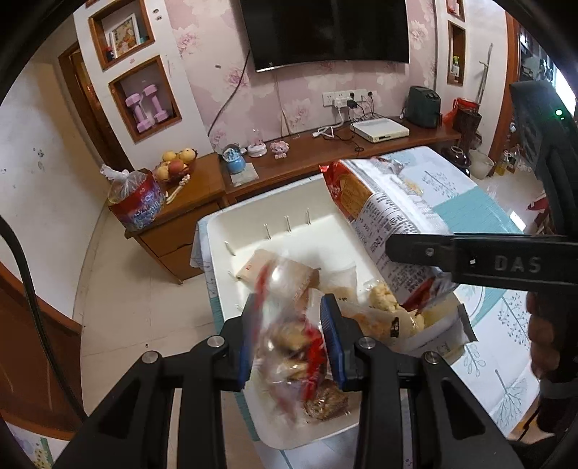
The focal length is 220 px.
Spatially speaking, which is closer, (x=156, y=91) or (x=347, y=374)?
(x=347, y=374)

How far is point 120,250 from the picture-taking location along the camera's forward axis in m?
1.428

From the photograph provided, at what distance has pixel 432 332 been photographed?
0.184 m

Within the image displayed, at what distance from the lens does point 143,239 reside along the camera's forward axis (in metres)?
0.838

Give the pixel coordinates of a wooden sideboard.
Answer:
[325, 159]

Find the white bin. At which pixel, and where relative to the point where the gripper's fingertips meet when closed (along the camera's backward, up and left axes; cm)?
(289, 213), offset (-23.6, 8.7, -0.3)

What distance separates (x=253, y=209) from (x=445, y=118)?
1922 mm

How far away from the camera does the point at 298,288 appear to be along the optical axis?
0.290 m

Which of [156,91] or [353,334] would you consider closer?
[353,334]

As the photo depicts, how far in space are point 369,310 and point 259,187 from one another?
2.945ft

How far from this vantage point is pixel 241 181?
1.032 metres

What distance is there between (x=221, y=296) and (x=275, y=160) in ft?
3.262

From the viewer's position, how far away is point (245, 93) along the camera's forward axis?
992mm

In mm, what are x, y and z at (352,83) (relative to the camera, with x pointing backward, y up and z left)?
(-1101, 1032, -411)

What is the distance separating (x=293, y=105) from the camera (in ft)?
3.713

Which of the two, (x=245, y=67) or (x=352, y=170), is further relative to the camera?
(x=245, y=67)

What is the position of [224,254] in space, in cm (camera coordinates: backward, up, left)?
(-33.3, -1.6, 9.8)

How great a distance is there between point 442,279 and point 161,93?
1.244 m

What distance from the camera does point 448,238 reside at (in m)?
0.100
